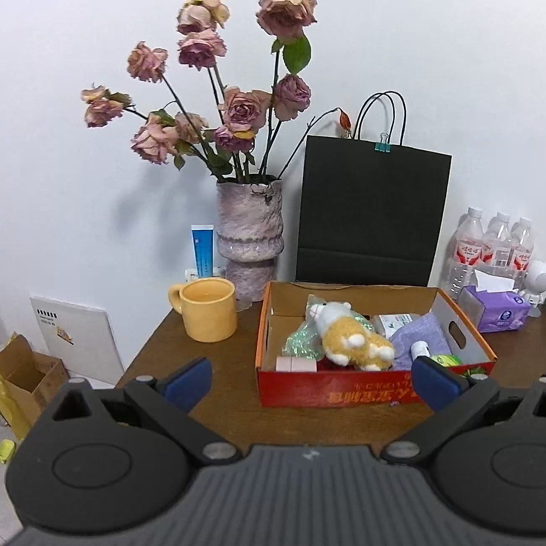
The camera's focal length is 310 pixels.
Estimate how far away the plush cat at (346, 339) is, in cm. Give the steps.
Physical span: about 6.0 cm
Endpoints: (329, 359), (361, 325)
Apparent span = sqrt((361 - 329)^2 + (359 - 325)^2) = 47 px
Distance = focal length * physical span / apparent span = 310 * 6.0 / 47 = 39.6 cm
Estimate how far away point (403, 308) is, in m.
0.60
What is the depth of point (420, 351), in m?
0.46
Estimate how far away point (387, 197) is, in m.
0.52
